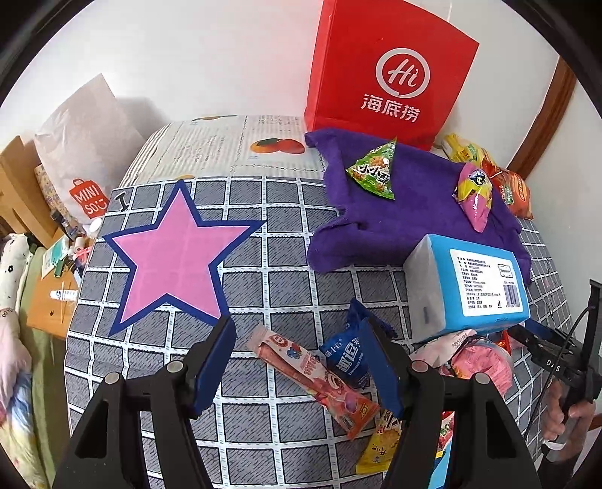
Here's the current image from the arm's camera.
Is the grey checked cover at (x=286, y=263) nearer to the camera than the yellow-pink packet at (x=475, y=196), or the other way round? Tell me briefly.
Looks like the grey checked cover.
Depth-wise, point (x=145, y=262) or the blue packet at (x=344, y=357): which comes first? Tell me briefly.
Going with the blue packet at (x=344, y=357).
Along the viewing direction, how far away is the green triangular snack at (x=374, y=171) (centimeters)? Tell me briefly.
Its depth is about 25.8 cm.
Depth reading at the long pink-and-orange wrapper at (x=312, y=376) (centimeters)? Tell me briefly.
14.3 cm, roughly.
